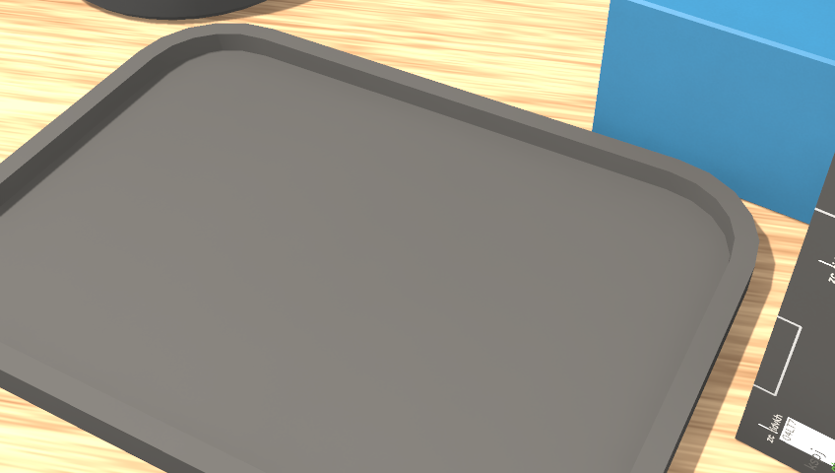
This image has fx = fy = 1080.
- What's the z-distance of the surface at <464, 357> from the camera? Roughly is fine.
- Around 322 millimetres
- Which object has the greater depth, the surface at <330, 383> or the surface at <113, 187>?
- The surface at <113, 187>
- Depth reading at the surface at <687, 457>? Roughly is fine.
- Around 301 millimetres
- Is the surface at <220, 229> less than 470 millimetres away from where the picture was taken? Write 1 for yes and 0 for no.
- 1
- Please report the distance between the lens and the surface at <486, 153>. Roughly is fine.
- Around 388 millimetres
